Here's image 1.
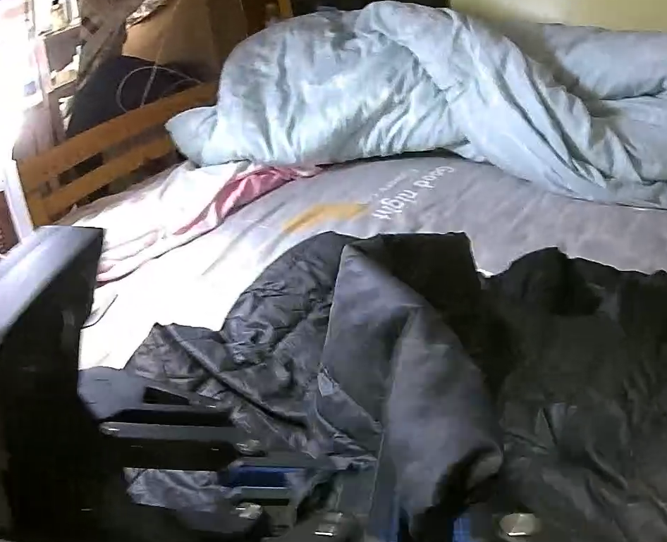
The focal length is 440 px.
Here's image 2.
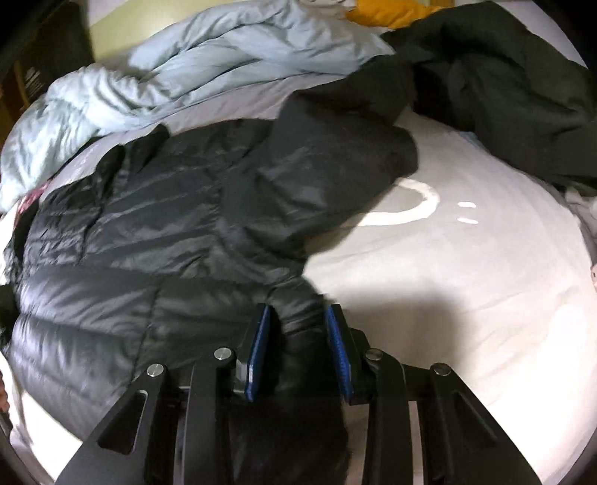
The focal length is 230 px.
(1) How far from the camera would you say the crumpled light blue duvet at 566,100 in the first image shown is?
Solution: Estimated at 511 mm.
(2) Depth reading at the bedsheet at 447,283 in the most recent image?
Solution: Close to 139 mm.
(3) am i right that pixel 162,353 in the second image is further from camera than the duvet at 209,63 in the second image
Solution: no
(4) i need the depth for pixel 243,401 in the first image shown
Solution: The depth is 267 mm.
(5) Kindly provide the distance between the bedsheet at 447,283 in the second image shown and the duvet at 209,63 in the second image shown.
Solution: Approximately 624 mm.
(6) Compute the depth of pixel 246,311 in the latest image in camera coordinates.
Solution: I'd estimate 129 mm.
